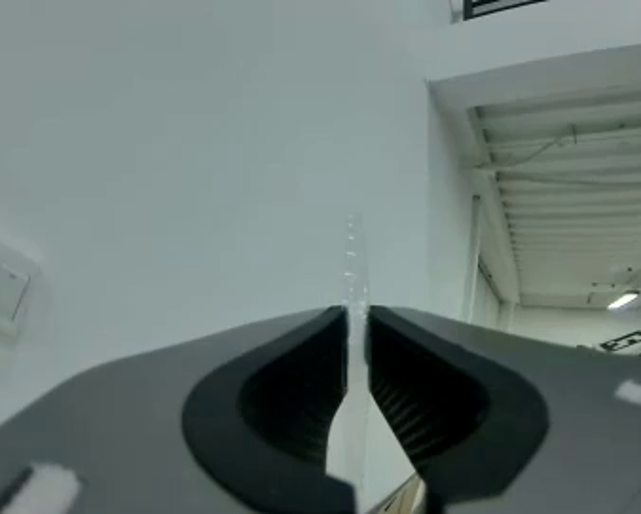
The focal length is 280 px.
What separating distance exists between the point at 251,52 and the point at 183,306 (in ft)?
1.426

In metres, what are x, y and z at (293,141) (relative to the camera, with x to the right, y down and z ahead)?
(-0.058, -0.223, 0.530)

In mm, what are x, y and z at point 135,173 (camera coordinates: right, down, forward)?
(-246, -96, 341)

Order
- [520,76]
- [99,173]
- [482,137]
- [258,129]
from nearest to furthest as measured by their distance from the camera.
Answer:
[99,173]
[258,129]
[520,76]
[482,137]

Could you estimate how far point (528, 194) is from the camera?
78.42 inches

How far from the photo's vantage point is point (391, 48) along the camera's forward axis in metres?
0.776

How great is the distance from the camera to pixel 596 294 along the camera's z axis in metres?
4.038

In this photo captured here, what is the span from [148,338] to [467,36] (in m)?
1.511

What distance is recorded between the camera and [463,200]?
1.597 metres

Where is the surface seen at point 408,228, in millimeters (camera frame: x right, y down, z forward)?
(303, -91, 962)

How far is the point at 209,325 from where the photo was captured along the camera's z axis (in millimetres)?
459

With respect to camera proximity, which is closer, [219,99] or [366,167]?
[219,99]

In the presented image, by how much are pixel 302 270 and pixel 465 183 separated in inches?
57.55

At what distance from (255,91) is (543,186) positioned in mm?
2347

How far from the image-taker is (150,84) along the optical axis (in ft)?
1.058

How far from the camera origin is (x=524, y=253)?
3.256 meters

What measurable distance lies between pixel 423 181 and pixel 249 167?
796 mm

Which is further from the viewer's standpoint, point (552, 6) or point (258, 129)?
point (552, 6)

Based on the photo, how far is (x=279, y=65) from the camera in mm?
470

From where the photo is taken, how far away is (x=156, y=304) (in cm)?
39.2

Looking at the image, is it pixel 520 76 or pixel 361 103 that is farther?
pixel 520 76

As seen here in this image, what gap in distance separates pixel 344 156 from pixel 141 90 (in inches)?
18.00

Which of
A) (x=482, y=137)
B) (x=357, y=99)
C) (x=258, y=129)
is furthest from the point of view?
(x=482, y=137)
